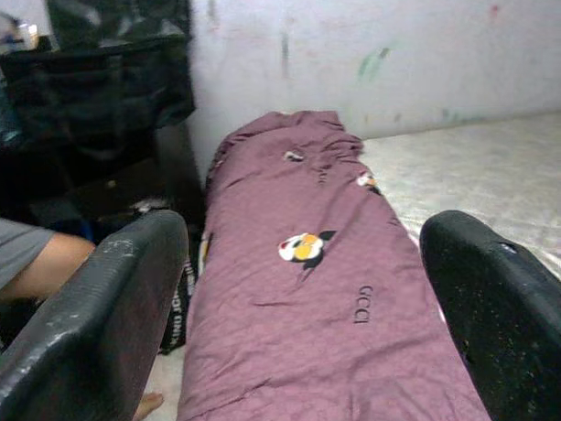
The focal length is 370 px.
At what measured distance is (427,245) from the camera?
0.096 metres

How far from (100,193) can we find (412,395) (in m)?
0.936

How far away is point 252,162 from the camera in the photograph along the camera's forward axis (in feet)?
3.695

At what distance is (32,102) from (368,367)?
0.969m

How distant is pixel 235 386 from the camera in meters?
0.502

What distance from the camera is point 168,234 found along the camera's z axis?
0.089 metres

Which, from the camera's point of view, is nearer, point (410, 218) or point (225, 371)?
point (225, 371)

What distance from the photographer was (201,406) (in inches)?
19.40

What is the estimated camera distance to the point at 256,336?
0.580 m

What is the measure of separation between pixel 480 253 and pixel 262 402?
46.7 cm

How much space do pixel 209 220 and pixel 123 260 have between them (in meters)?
0.932

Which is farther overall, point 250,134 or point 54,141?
point 250,134

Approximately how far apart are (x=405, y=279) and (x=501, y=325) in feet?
1.981

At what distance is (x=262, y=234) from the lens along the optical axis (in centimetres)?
83.9

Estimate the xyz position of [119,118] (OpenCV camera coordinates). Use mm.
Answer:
(-401, -229, 920)

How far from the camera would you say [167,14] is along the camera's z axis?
1155mm

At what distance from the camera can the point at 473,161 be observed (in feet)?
3.541

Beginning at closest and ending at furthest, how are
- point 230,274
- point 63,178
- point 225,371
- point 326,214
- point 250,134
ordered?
point 225,371, point 230,274, point 326,214, point 63,178, point 250,134

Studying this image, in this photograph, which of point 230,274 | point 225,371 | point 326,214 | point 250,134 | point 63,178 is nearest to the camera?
point 225,371

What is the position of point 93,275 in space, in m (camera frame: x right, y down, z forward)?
(-0.032, 0.011, 0.064)

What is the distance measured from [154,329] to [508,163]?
118.1 cm

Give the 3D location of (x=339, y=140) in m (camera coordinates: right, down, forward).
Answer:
(0.191, -0.227, 1.203)

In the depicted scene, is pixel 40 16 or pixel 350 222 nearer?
pixel 350 222
